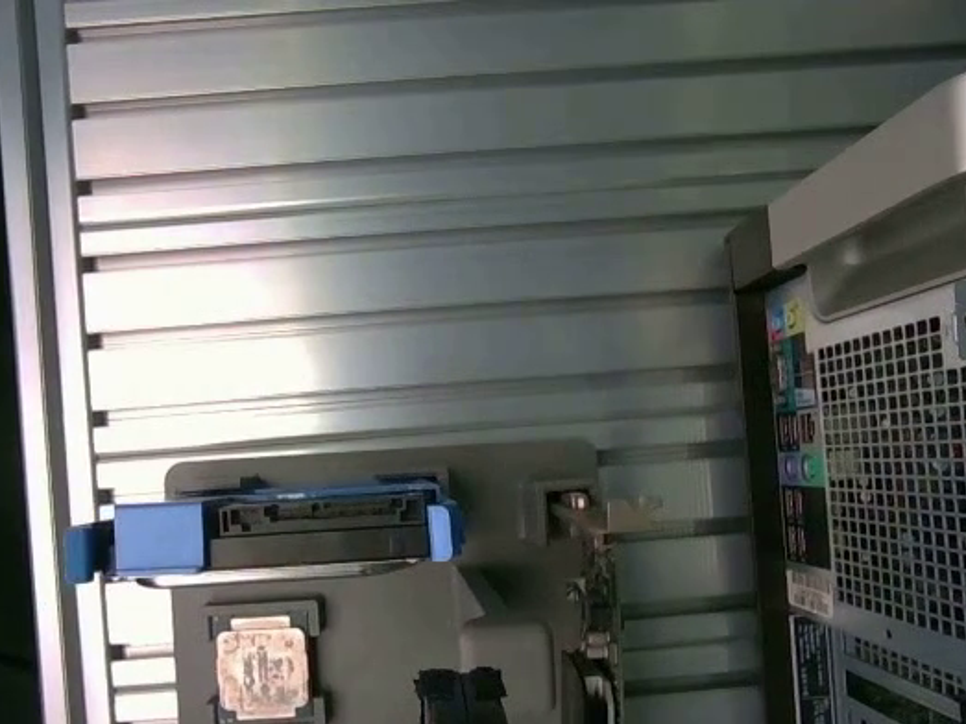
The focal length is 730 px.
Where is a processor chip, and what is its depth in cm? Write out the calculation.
Location: (263, 675)
Edges: (260, 617), (265, 718)
Apparent size = sqrt((265 - 260)^2 + (718 - 617)^2) = 101 px
Physical size: about 4.8 cm
Depth = focal length * physical size / apparent size = 730 * 4.8 / 101 = 34.7 cm
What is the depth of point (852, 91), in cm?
37.0
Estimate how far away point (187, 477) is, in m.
0.363
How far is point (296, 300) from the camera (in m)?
0.370
